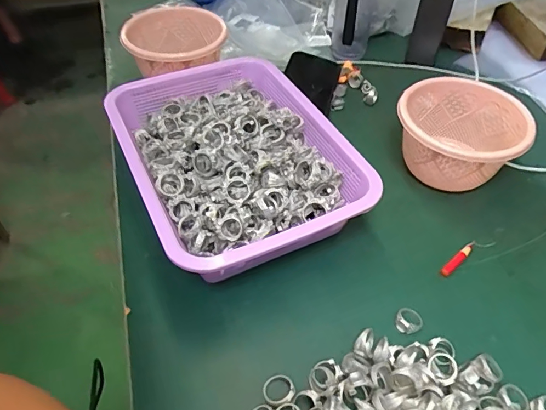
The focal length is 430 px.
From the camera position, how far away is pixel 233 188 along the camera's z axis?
0.438m

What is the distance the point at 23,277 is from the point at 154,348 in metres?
1.104

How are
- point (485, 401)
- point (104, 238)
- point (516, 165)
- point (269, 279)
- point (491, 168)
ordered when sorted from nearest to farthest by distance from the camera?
point (485, 401) < point (269, 279) < point (491, 168) < point (516, 165) < point (104, 238)

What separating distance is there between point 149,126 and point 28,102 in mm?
1644

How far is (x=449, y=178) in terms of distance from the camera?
50.5 centimetres

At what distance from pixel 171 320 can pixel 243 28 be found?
584mm

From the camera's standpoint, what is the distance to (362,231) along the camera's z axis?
487mm

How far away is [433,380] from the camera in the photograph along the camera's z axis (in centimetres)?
36.1

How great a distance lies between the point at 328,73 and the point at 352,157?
0.363 meters

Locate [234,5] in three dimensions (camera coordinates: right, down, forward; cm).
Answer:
(-7.5, -38.7, 83.2)

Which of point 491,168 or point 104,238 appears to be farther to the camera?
point 104,238

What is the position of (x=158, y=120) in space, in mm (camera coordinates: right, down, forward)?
(-136, -100, 508)

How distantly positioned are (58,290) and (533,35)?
131.8 cm

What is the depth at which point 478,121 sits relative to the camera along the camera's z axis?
0.559 m

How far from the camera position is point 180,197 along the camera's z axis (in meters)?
0.435

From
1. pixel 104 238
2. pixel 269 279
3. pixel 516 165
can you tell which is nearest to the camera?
pixel 269 279

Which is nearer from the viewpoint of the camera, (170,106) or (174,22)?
(170,106)

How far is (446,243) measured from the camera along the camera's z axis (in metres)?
0.475

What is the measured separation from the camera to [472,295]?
434 millimetres

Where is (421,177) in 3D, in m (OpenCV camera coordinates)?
(0.182, -0.033, 0.524)

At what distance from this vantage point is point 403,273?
1.482ft

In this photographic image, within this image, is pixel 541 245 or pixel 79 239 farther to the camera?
pixel 79 239

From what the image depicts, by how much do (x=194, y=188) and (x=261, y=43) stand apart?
1.439 feet
